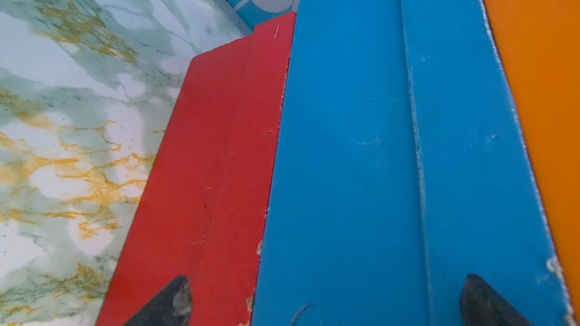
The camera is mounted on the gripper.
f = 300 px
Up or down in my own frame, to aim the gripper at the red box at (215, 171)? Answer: down
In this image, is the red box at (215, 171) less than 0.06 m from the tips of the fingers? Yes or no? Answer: no
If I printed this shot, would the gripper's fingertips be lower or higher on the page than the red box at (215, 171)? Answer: lower
